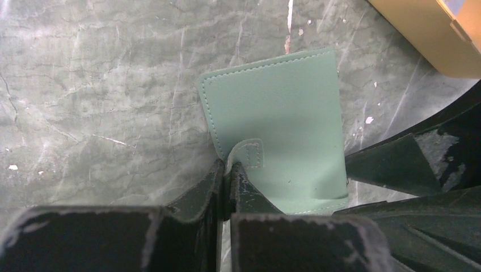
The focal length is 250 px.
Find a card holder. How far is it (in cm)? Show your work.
Pixel: (278, 119)
Opposite edges: (214, 144), (342, 127)
Apparent size = sqrt((342 - 214)^2 + (144 - 127)^2) = 129 px
Actual size ≈ 7.8 cm
Depth = focal length * actual size / apparent size = 250 * 7.8 / 129 = 15.1 cm
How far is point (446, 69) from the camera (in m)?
0.189
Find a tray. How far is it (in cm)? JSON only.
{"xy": [431, 34], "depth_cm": 16.0}
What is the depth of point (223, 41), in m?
0.140
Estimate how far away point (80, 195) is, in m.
0.134
